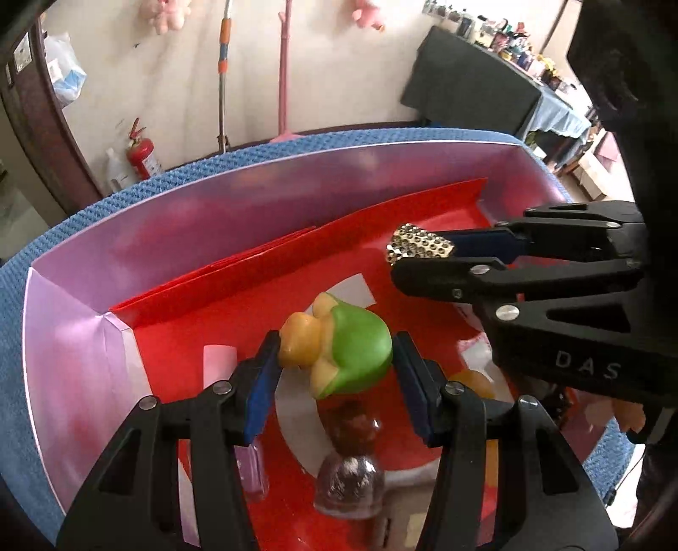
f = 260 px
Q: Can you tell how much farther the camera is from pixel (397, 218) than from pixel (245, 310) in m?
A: 0.025 meters
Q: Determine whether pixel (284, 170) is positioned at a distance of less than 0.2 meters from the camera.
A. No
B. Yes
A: B.
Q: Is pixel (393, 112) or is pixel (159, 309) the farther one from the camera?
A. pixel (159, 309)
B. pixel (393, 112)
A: B.
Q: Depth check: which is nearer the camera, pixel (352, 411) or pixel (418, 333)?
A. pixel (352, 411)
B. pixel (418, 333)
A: A.
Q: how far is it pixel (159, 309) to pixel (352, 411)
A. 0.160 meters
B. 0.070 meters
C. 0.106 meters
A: C.
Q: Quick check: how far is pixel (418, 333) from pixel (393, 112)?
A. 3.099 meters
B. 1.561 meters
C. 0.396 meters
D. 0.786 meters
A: B.
